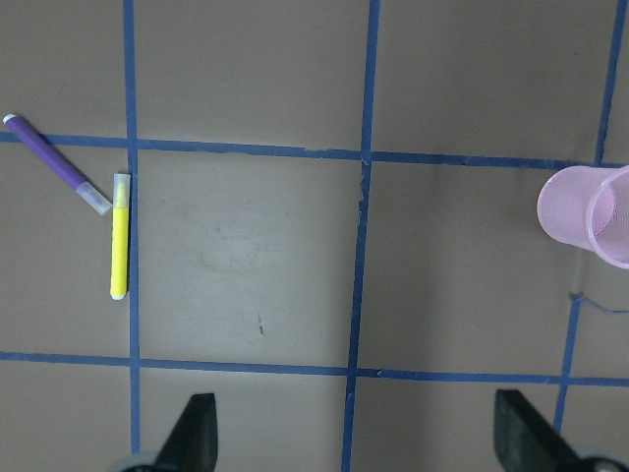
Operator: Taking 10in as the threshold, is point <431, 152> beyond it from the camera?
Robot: Yes.
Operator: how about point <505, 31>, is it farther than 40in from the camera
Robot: No.
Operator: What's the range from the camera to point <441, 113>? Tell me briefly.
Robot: About 18in.
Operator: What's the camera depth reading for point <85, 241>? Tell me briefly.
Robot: About 19in.
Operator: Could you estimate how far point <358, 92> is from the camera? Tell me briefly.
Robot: It's roughly 18in from the lens.
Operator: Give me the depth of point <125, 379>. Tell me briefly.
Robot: Roughly 20in.
